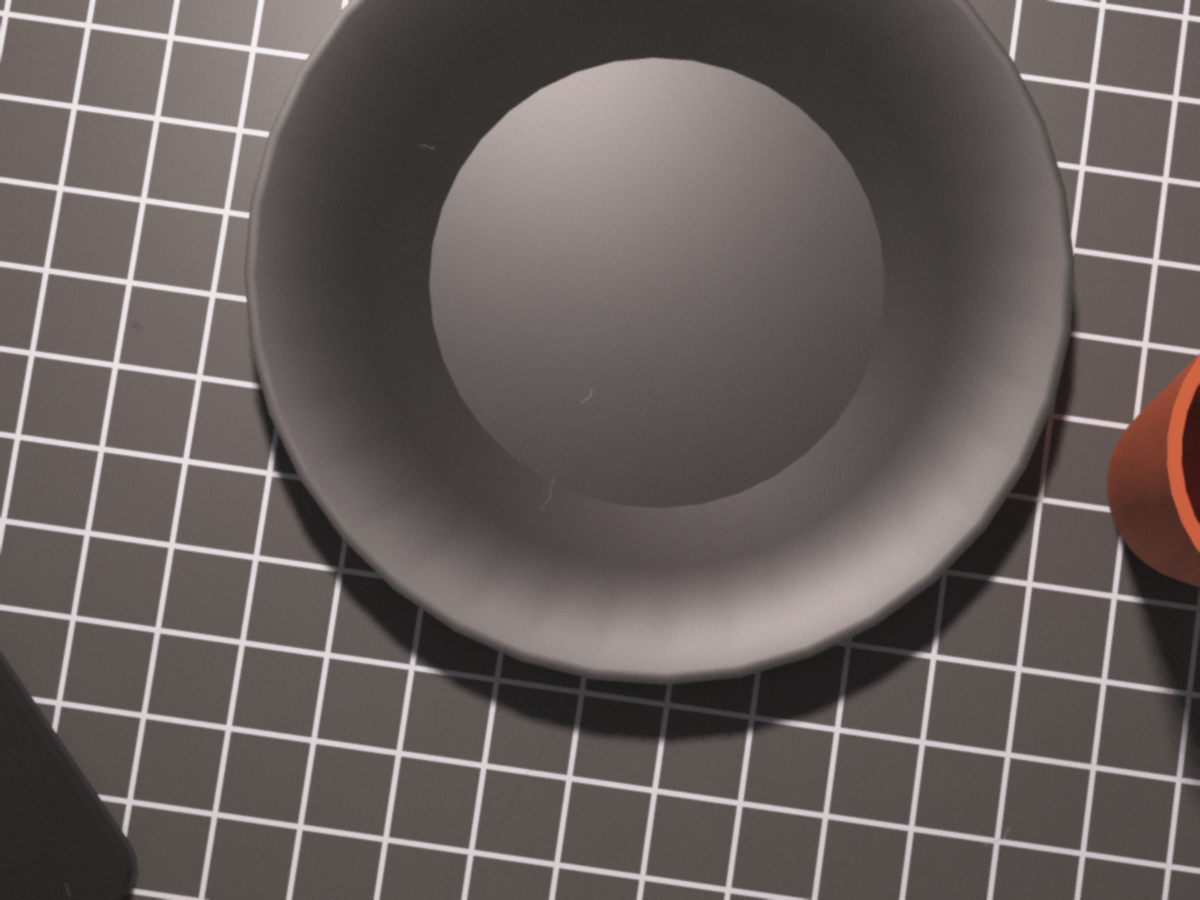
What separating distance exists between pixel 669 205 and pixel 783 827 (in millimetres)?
159

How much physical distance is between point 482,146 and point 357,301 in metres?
0.052

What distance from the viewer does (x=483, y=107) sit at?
0.512m

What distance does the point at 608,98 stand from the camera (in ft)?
1.686

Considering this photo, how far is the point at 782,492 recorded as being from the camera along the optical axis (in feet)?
1.651

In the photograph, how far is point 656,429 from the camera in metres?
0.506

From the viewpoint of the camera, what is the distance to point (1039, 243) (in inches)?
19.42

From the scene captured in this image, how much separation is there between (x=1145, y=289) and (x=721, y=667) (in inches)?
5.80

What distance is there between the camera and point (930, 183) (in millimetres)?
506

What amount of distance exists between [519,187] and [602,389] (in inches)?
2.19

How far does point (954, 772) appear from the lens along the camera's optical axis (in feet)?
1.650

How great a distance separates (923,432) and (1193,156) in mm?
103

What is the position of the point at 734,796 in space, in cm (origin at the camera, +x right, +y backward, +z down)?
(3.3, -50.2, 8.6)

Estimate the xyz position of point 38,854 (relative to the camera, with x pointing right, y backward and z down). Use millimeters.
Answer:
(-137, -493, 99)

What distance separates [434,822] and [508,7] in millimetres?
205

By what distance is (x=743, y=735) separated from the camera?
0.504m

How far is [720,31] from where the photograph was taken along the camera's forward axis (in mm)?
512

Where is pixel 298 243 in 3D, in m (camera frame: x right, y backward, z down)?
(-0.074, -0.495, -0.051)
